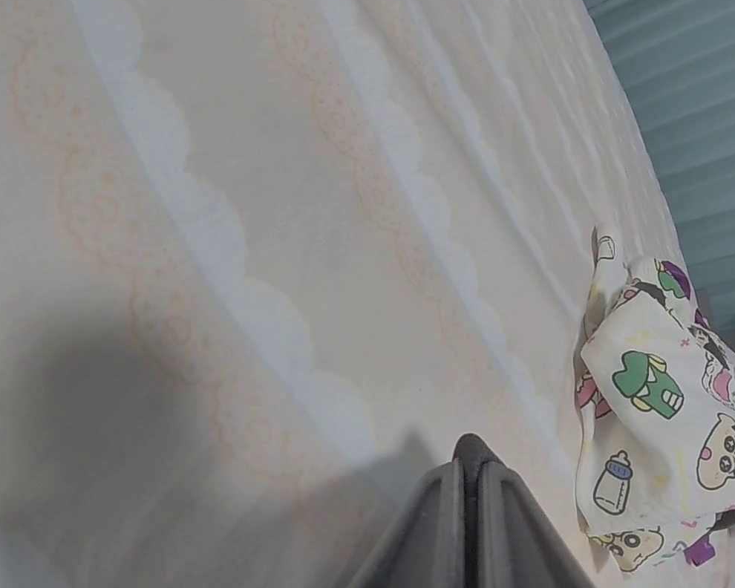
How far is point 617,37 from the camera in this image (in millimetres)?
1007

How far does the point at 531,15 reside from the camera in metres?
0.310

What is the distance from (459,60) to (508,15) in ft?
0.464

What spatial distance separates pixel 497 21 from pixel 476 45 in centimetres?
7.1

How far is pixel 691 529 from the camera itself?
15.5 cm

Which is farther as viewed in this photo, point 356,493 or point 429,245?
point 429,245

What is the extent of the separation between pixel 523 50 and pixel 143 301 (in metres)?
0.318

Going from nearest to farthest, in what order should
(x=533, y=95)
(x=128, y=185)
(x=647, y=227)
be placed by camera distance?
(x=128, y=185), (x=533, y=95), (x=647, y=227)

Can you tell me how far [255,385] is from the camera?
9.2cm

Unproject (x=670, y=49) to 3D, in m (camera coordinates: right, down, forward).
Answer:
(1.008, -0.871, 0.907)

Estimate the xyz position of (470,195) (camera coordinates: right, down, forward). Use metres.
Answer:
(0.045, -0.044, 0.164)

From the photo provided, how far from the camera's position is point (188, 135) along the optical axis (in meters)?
0.090

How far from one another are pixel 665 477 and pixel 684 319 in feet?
0.440

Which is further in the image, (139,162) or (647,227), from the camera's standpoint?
(647,227)

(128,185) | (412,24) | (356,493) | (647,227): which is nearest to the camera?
(128,185)

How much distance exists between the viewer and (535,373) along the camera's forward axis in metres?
0.173

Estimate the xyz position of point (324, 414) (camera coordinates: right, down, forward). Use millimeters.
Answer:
(-12, 32, 102)

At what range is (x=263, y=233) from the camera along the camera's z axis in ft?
0.327

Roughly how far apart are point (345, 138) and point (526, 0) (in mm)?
362

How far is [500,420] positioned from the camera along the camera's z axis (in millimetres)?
149

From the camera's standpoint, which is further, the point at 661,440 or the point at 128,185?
the point at 661,440

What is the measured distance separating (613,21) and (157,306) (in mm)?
1595

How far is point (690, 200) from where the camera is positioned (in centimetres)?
113.8
